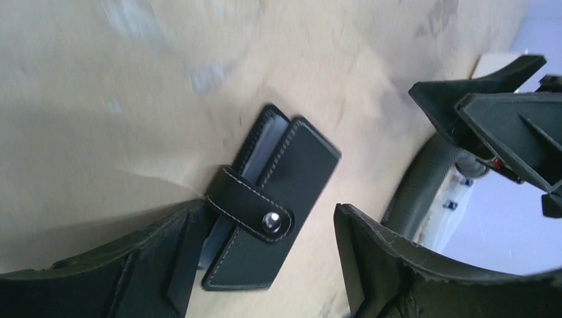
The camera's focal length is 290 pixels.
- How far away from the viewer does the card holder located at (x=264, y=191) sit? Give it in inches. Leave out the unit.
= 6.3
